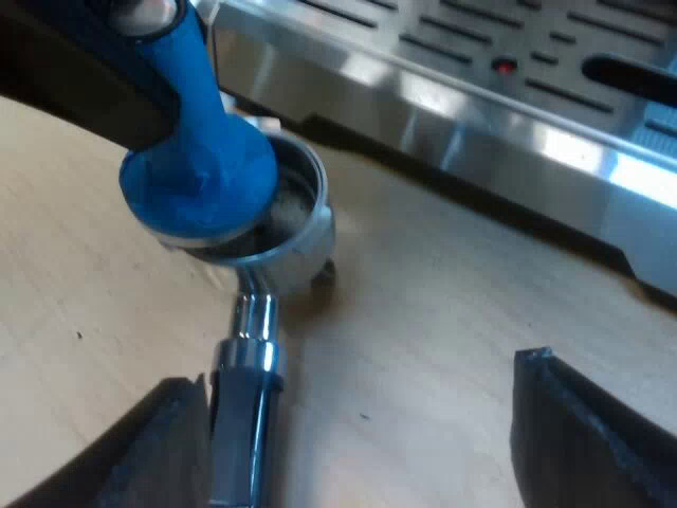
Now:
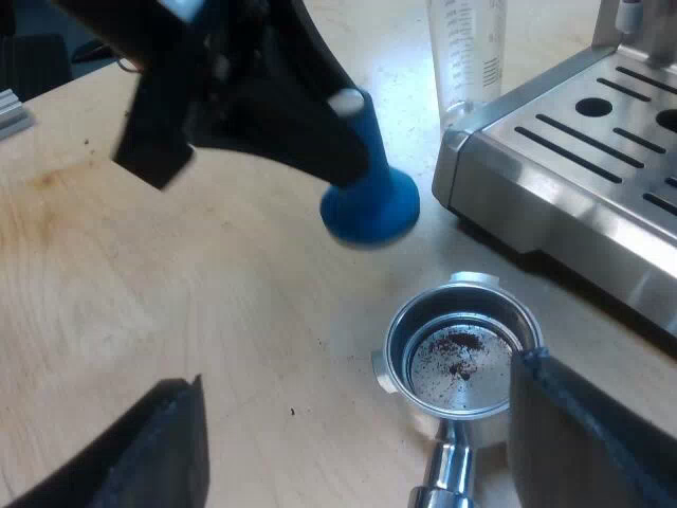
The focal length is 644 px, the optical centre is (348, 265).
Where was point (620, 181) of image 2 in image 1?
[376, 25]
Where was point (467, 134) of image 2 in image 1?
[219, 4]
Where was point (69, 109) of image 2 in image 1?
out of view
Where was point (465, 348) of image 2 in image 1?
hidden
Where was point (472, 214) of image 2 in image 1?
[244, 90]
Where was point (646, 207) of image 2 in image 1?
[405, 49]
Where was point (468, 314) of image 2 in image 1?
hidden
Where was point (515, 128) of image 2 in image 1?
out of view
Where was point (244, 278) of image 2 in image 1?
[2, 206]
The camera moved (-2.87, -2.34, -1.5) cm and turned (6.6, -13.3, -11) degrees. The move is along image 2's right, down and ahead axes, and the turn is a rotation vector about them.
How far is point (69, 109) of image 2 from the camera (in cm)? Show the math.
Match in image 1: out of view, so can't triangulate
Depth by eye ≈ 55.9 cm
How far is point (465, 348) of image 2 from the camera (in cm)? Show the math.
Match in image 1: hidden, so can't triangulate
Depth by eye ≈ 26.4 cm
